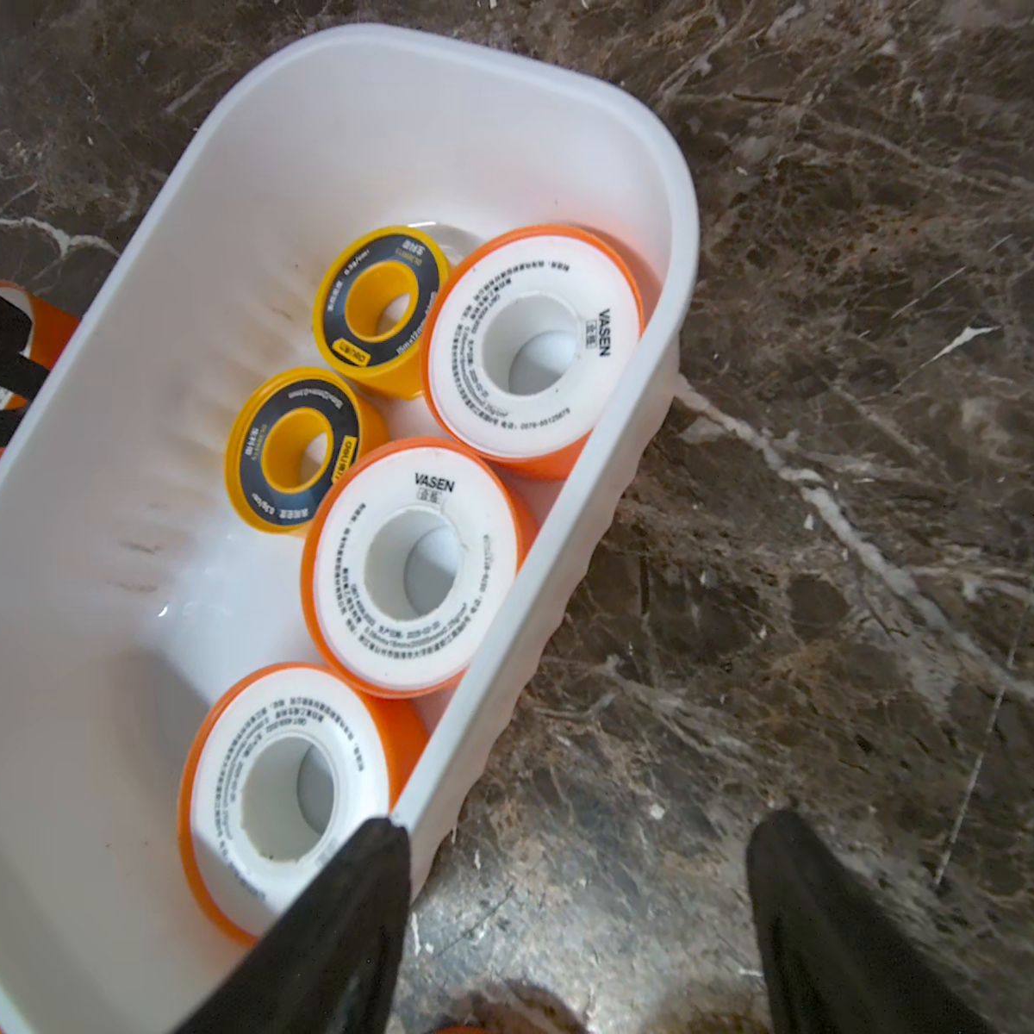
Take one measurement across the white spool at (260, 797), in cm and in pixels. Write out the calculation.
Actual size ≈ 7.2 cm
Opposite edges: (185, 869), (365, 698)
Size in pixels = √((365 − 185)² + (869 − 698)²) = 248 px
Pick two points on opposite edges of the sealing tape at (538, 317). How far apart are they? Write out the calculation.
Actual size ≈ 7.1 cm
Opposite edges: (472, 448), (585, 232)
Size in pixels = √((585 − 472)² + (448 − 232)²) = 244 px
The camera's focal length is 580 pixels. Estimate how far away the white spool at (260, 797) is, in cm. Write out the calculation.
Depth = focal length × actual size ÷ size in pixels = 580 × 7.2 ÷ 248 = 16.8 cm
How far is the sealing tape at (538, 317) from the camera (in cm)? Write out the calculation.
Depth = focal length × actual size ÷ size in pixels = 580 × 7.1 ÷ 244 = 16.9 cm
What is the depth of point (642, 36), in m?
0.222
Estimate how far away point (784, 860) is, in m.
0.081
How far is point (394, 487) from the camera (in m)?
0.179
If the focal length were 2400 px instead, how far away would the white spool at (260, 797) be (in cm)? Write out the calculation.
Depth = focal length × actual size ÷ size in pixels = 2400 × 7.2 ÷ 248 = 69.7 cm
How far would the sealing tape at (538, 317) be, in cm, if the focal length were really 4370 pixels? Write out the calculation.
Depth = focal length × actual size ÷ size in pixels = 4370 × 7.1 ÷ 244 = 127.2 cm
